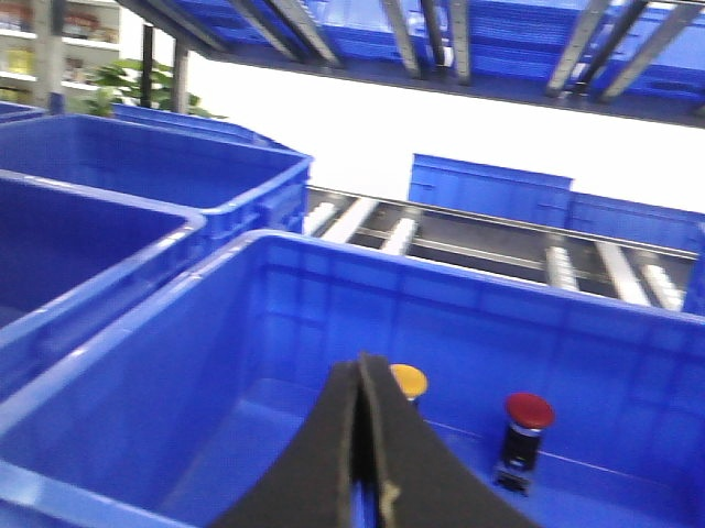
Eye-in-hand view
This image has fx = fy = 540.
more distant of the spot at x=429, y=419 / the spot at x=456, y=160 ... spot at x=456, y=160
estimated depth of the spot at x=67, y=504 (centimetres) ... 19.8
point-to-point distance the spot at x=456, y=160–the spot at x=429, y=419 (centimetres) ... 74.1
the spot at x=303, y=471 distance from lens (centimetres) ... 7.4
